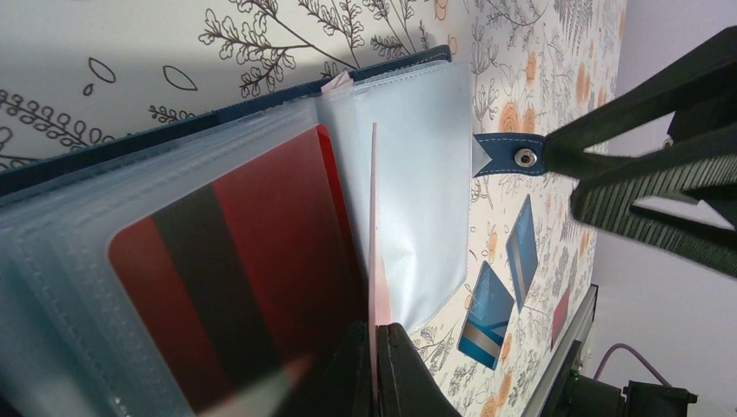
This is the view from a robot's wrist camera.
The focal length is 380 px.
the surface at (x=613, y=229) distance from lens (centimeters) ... 12
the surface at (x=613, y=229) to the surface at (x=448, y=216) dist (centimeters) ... 5
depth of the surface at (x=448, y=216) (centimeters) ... 14
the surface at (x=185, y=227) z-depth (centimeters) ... 6
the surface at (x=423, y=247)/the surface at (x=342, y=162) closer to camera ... surface at (x=342, y=162)
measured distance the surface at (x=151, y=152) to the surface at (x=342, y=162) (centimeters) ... 5
